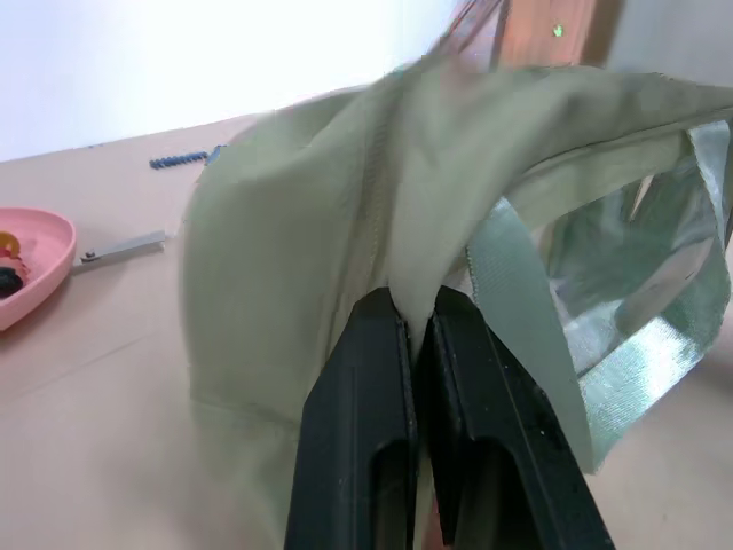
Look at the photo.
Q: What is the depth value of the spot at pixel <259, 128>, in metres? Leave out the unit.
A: 0.121
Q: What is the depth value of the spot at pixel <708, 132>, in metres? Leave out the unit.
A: 0.155
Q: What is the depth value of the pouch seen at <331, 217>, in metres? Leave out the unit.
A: 0.103
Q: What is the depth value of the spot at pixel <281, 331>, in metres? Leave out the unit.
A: 0.117
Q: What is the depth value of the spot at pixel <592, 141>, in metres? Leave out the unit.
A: 0.124
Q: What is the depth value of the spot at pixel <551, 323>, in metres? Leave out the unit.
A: 0.106
